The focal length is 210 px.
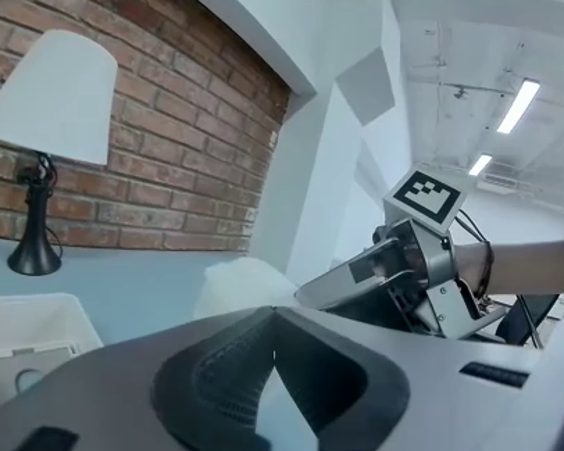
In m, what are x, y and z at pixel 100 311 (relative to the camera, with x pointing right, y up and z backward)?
(-0.257, -0.130, -0.234)

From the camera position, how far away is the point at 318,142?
27.55 inches

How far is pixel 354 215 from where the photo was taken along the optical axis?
2.004 metres

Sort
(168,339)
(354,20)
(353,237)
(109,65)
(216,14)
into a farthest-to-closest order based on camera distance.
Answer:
(353,237), (354,20), (216,14), (109,65), (168,339)

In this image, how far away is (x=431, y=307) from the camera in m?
0.151

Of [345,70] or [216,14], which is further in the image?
[345,70]

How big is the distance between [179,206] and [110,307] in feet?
1.152

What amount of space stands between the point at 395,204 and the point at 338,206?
0.770 meters

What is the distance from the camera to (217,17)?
430 millimetres

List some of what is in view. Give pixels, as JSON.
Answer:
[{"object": "packet", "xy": [238, 285]}]

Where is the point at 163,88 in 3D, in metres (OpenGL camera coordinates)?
(-0.295, 0.337, -0.410)

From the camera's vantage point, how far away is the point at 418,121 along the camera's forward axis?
3.182 m

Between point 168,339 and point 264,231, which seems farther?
point 264,231

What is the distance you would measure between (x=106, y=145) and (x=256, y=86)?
1.819 ft

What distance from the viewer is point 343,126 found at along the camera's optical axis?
812 millimetres

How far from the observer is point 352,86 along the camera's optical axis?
2.396ft

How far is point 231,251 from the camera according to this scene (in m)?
0.765

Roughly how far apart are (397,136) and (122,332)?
277.9 centimetres
